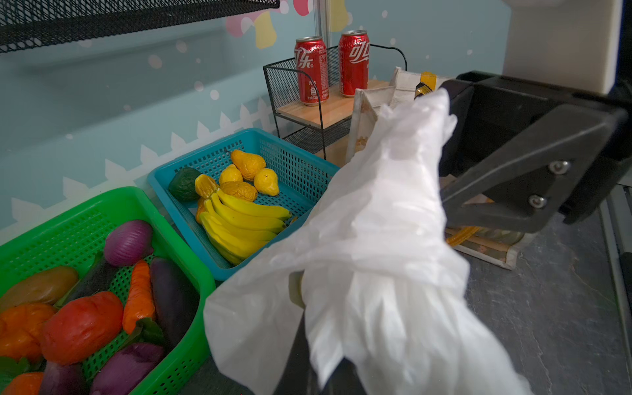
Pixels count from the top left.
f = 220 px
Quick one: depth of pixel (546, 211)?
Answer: 12.0 centimetres
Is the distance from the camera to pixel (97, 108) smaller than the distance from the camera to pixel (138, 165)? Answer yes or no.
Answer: yes
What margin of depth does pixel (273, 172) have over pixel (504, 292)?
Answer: 18.5 centimetres
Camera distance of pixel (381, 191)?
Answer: 5.8 centimetres
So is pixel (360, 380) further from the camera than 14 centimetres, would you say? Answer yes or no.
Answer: no
